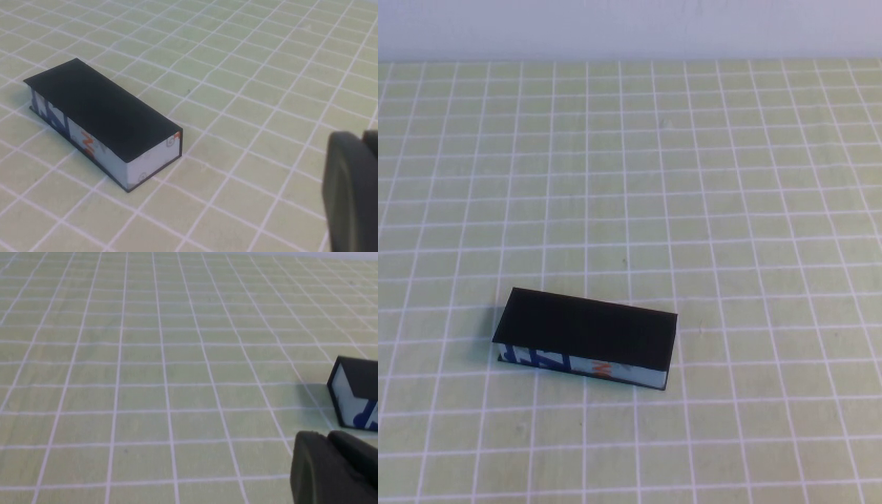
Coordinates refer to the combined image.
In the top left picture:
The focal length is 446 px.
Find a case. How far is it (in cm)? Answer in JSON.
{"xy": [94, 108], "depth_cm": 45.0}
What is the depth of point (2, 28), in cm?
67.5
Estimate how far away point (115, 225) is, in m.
0.382
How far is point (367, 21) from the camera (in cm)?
72.1
